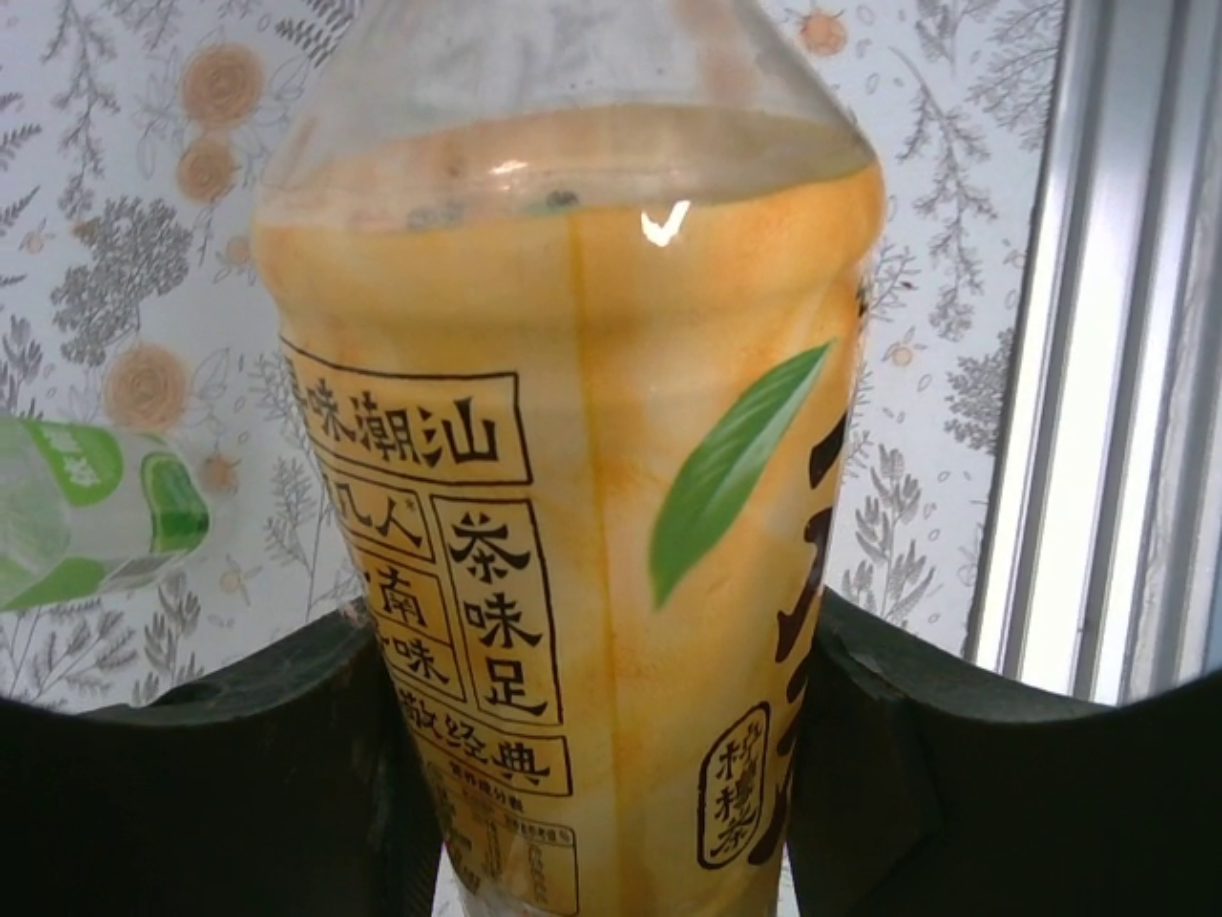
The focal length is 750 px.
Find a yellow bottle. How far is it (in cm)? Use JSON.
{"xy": [573, 476], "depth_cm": 6.2}
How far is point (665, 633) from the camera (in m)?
0.07
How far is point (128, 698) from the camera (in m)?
0.34
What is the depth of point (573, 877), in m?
0.08
